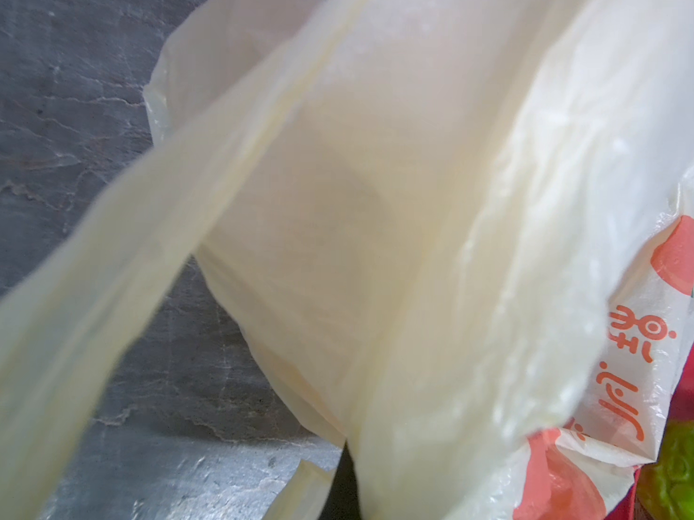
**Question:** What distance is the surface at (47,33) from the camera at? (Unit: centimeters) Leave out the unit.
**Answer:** 12.3

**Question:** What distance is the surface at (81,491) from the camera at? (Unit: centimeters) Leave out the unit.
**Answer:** 11.6

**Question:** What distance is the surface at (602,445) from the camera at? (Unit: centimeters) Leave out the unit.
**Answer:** 14.1

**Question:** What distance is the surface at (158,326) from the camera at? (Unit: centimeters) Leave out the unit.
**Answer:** 12.9

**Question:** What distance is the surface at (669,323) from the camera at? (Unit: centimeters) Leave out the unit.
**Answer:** 16.3

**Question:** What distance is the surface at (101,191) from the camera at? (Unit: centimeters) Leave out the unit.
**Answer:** 12.6

